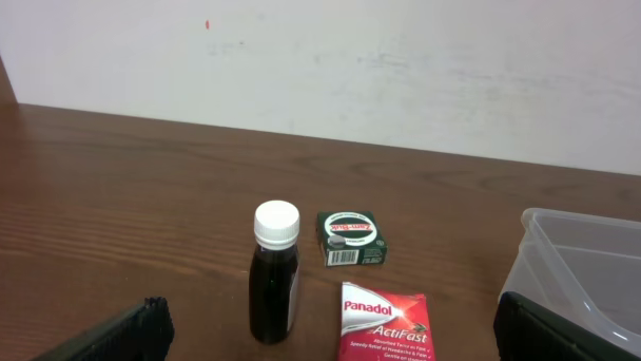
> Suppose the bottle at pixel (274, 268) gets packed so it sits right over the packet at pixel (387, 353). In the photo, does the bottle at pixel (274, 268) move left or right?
right
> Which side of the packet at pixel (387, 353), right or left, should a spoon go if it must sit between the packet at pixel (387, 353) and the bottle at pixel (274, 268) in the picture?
left
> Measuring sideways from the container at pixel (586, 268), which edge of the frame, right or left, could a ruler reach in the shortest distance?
right
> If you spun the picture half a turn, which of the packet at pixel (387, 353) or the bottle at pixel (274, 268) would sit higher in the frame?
the packet
